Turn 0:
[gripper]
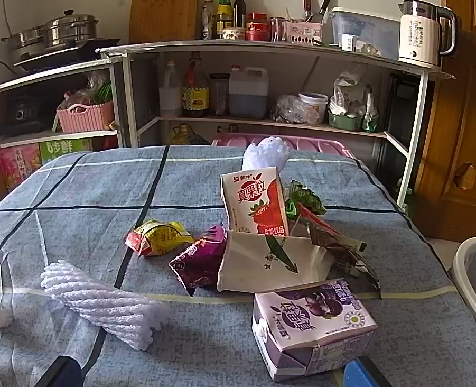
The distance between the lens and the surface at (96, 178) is 1.5 ft.
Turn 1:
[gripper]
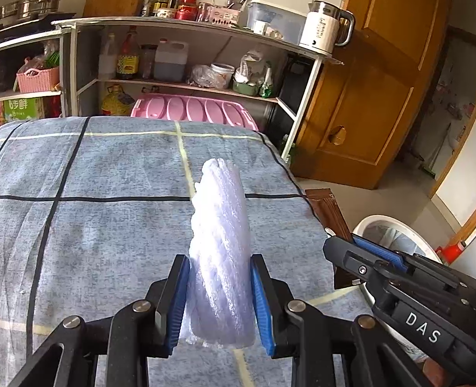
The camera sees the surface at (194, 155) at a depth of 1.1 ft.
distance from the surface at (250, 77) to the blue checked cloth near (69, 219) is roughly 3.7 ft
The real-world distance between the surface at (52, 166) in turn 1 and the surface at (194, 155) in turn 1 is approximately 0.7 ft.
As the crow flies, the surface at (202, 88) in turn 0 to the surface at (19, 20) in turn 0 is 3.4 ft.
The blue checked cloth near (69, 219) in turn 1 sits 0.7 ft from the camera.
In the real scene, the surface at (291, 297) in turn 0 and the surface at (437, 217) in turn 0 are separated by 4.4 ft, point to point.
